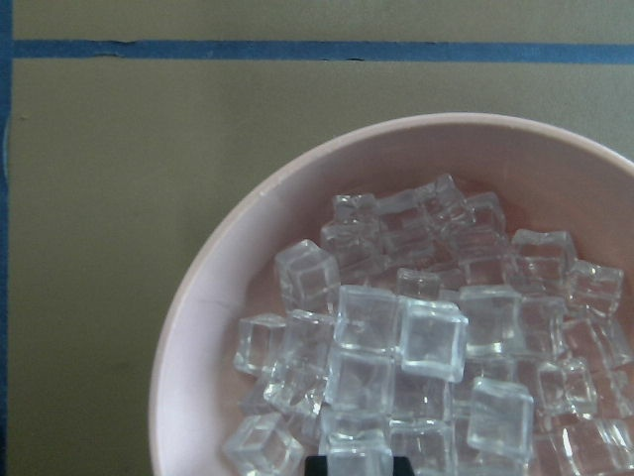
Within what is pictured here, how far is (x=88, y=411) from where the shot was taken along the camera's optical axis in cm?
25.2

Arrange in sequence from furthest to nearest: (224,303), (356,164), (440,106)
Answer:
(440,106)
(224,303)
(356,164)

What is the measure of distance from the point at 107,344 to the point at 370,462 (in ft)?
0.555

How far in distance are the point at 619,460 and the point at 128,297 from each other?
0.244 m

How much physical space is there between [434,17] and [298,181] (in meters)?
0.145

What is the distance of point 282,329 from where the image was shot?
19.4 cm

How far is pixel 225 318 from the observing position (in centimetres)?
19.3

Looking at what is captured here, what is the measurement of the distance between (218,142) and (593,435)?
8.79 inches

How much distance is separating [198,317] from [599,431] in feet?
0.563

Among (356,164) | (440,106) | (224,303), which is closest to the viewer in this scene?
(356,164)

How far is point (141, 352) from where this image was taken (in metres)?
0.251

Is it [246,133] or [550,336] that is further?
[246,133]

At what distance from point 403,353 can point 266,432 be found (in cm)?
6.7

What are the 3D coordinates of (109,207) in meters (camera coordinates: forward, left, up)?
(0.250, 0.114, 0.016)

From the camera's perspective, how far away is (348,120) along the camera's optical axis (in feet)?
0.800

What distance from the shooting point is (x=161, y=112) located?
0.247 m

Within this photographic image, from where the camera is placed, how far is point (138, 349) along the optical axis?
0.822 ft

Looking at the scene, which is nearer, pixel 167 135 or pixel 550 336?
pixel 550 336

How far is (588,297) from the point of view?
0.190 m

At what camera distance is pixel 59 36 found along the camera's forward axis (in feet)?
0.815

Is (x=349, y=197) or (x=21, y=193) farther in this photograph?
(x=21, y=193)

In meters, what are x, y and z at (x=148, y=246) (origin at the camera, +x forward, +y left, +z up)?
(0.249, 0.093, -0.005)

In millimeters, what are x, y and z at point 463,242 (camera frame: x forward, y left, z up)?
(202, -64, -3)
